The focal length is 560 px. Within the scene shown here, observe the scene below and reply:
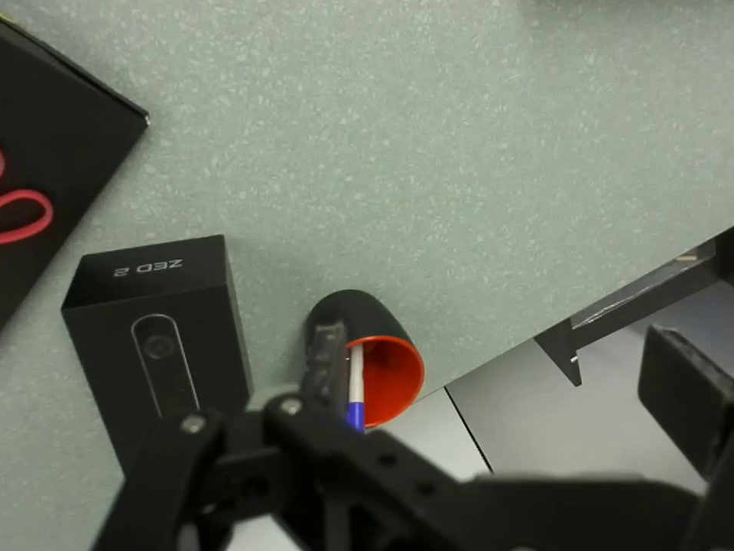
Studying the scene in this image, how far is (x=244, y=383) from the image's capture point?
41.3 cm

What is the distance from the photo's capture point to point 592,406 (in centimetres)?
96.8

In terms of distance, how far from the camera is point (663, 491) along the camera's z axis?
91 mm

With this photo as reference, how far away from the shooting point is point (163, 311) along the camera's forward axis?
0.37 meters

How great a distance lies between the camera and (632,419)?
3.055 feet

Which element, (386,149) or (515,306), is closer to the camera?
(386,149)

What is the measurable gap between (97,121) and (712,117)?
49.3 centimetres

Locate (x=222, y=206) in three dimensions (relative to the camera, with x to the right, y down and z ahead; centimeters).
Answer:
(-10.8, -5.2, 42.3)

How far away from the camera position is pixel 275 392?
0.52 metres

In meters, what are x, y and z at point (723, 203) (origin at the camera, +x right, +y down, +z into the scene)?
(0.350, -0.070, 0.542)

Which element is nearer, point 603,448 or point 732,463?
point 732,463

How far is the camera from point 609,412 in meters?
0.95

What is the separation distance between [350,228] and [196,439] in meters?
0.36

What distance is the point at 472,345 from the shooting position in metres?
0.55

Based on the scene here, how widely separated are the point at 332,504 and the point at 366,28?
358 mm

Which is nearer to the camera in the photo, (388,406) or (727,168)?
(388,406)

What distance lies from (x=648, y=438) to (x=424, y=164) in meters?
0.71

